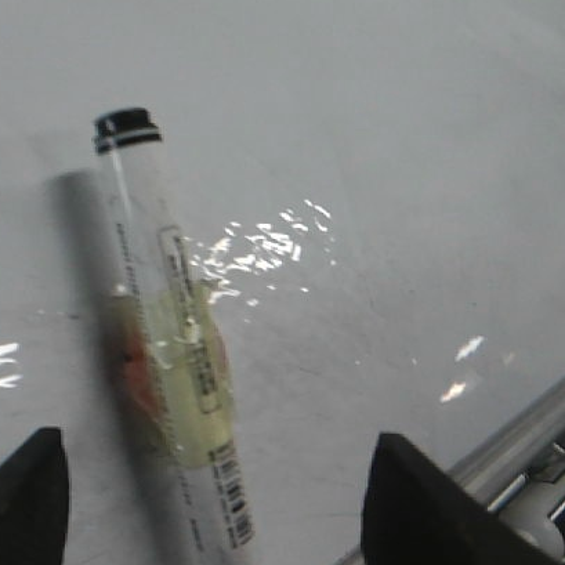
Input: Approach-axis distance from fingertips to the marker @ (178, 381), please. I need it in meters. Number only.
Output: 0.039
